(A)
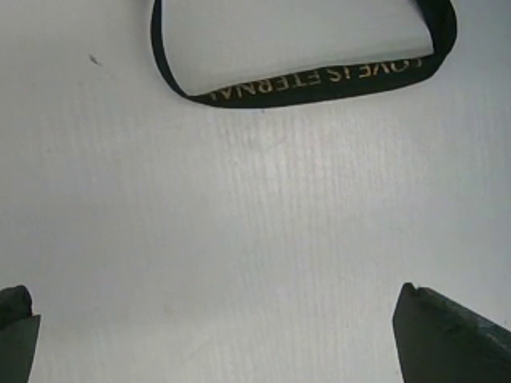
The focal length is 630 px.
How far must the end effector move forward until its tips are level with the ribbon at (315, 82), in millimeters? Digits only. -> 178
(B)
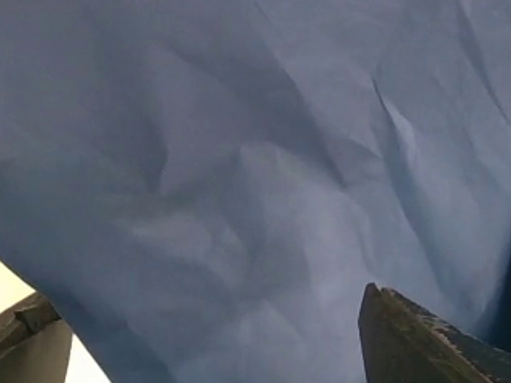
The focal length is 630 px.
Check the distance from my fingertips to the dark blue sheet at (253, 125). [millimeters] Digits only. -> 107
